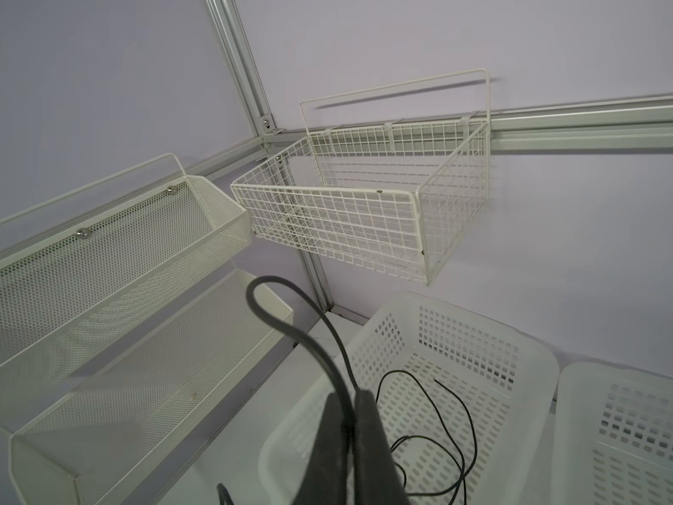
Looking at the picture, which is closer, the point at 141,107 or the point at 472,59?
the point at 472,59

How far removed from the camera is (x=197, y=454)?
1.734ft

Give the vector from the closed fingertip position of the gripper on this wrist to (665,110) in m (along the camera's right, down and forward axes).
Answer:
(0.241, -0.146, 0.102)

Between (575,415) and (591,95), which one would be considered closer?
(591,95)

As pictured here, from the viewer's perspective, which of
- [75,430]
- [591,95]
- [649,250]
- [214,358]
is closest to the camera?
[591,95]

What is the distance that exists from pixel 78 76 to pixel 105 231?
17.6cm

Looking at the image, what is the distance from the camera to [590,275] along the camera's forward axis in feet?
1.011

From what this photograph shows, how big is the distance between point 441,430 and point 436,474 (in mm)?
56

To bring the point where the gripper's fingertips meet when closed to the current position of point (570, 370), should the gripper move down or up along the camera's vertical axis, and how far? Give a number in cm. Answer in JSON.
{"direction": "down", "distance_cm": 9.0}

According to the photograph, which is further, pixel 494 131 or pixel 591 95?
pixel 494 131

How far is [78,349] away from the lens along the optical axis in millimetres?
285

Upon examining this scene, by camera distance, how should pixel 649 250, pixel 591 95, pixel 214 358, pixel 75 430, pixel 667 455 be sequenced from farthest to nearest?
pixel 214 358
pixel 75 430
pixel 667 455
pixel 649 250
pixel 591 95

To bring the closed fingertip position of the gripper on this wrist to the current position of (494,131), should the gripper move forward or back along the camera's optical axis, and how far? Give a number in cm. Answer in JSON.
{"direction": "forward", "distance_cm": 18.4}

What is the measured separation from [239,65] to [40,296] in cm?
40.3

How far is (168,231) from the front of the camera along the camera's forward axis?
43.0cm

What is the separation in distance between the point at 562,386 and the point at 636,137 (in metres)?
0.269

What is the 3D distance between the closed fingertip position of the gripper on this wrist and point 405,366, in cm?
47.1

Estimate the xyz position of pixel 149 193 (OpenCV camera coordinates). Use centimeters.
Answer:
(-26.2, -7.8, 40.5)

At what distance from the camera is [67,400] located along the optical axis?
382 millimetres

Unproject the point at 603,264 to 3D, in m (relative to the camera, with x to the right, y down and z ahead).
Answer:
(0.288, 0.011, 0.294)

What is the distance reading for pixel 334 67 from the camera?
377 millimetres

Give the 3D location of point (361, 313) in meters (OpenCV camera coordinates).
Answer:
(0.060, 0.137, 0.685)

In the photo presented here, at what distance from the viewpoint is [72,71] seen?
1.124 feet

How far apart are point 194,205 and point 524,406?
1.779ft

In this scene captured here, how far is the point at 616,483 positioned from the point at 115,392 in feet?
2.140

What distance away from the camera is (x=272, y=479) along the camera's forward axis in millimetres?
354

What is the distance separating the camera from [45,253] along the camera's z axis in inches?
13.55
